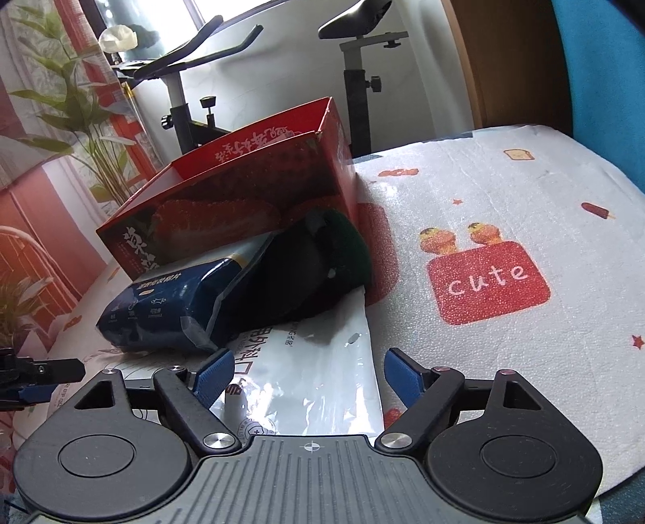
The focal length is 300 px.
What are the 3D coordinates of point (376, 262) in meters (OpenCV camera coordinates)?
(0.065, -0.019, 0.280)

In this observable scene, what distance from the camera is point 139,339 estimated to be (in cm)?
20.6

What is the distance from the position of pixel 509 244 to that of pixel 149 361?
32.4cm

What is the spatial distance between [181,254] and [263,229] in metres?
0.110

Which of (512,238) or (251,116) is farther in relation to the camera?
(251,116)

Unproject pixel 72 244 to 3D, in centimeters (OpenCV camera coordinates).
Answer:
(-54.3, -8.9, 53.5)

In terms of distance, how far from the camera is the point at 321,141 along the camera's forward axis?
225 millimetres

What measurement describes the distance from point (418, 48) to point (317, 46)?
376 mm

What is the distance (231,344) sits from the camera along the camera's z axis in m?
0.211

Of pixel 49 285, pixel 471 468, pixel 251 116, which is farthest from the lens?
pixel 251 116

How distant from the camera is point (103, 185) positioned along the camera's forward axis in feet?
2.068

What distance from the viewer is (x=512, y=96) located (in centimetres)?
41.9

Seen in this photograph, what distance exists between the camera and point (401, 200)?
1.128 ft

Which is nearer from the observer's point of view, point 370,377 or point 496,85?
point 370,377

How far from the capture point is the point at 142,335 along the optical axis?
0.203 m

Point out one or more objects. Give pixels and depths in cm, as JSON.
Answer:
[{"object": "dark cloth", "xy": [319, 266], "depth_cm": 20.8}]

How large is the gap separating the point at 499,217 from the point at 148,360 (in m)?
0.350

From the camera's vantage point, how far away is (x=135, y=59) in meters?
1.004
